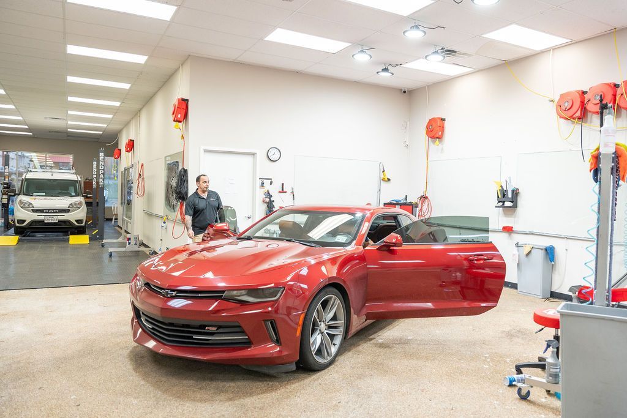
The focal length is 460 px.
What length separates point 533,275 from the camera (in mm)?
6277

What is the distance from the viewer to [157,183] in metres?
9.68

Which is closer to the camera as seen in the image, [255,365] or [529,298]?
[255,365]

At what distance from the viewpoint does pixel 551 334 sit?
430 cm

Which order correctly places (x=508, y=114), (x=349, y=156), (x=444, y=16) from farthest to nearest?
(x=349, y=156) > (x=508, y=114) > (x=444, y=16)

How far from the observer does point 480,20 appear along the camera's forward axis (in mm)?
5352

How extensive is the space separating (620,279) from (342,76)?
218 inches

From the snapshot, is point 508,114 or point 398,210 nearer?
point 398,210

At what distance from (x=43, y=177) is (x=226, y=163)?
24.4 feet

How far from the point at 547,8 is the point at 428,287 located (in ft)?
11.4

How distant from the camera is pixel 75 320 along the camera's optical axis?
429cm

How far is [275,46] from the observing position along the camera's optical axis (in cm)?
647

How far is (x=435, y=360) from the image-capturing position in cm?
349

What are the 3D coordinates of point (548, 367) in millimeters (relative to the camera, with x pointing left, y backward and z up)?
(-1460, -2836, -984)

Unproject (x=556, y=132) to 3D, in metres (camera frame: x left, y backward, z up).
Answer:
(-3.30, -6.21, 1.04)

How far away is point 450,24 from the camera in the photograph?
217 inches

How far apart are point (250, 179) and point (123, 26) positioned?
111 inches

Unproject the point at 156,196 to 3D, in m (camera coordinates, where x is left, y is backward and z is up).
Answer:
(3.35, -9.77, 0.26)

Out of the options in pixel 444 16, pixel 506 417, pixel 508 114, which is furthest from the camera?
pixel 508 114

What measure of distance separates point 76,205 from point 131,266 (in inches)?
212

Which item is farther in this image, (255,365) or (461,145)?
(461,145)

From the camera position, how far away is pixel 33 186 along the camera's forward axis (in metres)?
11.8

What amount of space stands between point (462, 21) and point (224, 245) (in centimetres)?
393
